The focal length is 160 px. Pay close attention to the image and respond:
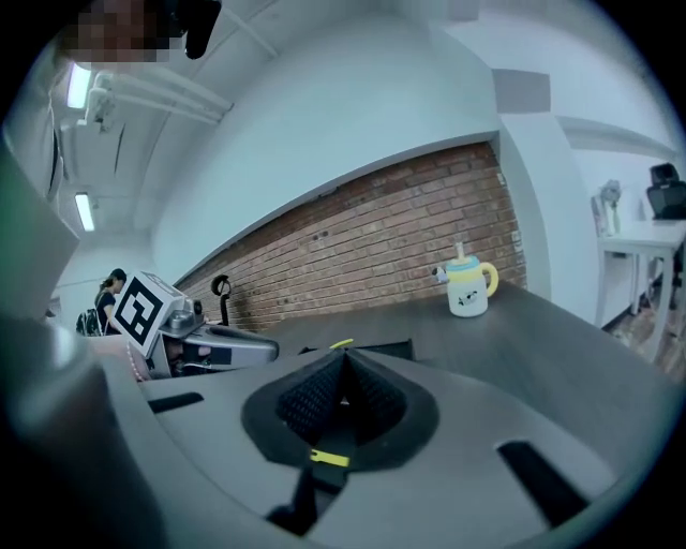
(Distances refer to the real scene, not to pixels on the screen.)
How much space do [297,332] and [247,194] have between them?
38.72 inches

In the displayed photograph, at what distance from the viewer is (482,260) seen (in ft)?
2.175

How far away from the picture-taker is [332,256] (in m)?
0.951

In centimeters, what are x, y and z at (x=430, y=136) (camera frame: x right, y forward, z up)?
(39.1, 55.6, 61.2)

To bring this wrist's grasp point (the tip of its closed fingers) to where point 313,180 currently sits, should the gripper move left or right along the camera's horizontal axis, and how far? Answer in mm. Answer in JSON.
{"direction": "left", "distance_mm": 155}

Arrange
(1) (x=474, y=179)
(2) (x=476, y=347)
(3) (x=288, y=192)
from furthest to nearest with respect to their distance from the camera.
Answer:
(3) (x=288, y=192) > (1) (x=474, y=179) > (2) (x=476, y=347)

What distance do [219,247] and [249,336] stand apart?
54.83 inches

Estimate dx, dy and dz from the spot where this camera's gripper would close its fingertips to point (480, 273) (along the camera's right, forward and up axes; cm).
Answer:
(38.7, 26.7, 4.6)

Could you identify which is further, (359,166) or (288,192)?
(288,192)

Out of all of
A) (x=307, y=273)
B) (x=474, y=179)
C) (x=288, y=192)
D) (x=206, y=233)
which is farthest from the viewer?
(x=206, y=233)

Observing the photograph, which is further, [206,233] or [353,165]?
[206,233]

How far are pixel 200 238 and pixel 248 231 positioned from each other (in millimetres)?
768

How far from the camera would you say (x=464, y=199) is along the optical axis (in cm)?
65.5

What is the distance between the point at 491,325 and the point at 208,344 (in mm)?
542

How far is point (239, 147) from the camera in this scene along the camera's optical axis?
950 mm

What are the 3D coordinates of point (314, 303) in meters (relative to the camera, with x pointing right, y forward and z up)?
(-0.194, 1.045, -0.213)

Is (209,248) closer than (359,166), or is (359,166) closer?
(359,166)

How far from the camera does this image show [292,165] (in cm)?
81.8

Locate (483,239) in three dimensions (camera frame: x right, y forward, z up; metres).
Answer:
(0.691, 0.648, 0.158)

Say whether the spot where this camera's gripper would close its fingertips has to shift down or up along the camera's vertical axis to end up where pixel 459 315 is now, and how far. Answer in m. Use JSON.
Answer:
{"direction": "down", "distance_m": 0.077}

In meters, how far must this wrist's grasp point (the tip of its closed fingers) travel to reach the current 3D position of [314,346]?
0.461

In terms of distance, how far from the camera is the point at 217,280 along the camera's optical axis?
1.032 meters

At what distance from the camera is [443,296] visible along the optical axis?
2.002 feet

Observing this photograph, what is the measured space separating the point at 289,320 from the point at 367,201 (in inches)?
31.86

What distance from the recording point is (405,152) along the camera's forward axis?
2.040ft

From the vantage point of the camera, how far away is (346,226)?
2.933 feet

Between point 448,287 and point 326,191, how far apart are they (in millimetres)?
772
